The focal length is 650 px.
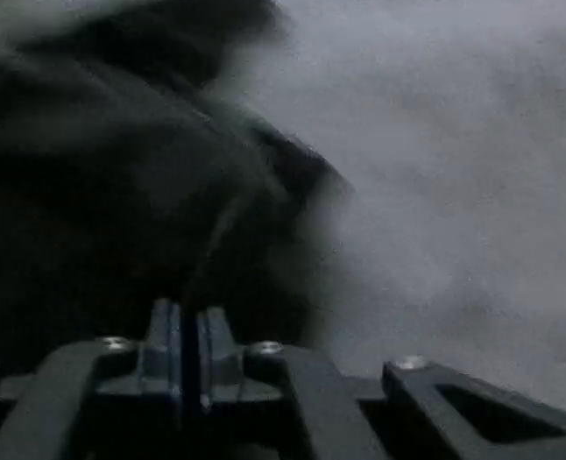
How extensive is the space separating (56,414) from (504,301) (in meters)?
0.191

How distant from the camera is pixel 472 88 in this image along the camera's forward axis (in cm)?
31.5

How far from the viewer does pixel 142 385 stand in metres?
0.099

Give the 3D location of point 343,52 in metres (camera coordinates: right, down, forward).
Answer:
(0.034, -0.095, 0.343)

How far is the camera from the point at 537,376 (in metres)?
0.212

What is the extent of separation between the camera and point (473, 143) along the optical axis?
0.949ft

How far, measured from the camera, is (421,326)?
230 millimetres

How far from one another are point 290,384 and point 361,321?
14.4 centimetres

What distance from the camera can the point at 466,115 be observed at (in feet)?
0.991

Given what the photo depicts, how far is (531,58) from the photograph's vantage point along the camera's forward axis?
0.328 m

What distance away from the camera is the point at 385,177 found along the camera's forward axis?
0.280 m

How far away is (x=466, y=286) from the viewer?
240 millimetres

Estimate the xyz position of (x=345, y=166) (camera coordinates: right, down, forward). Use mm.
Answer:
(28, -27, 286)

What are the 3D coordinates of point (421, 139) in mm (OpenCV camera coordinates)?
(64, -40, 293)

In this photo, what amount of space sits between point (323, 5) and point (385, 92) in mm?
91

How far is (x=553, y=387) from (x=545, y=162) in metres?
0.111
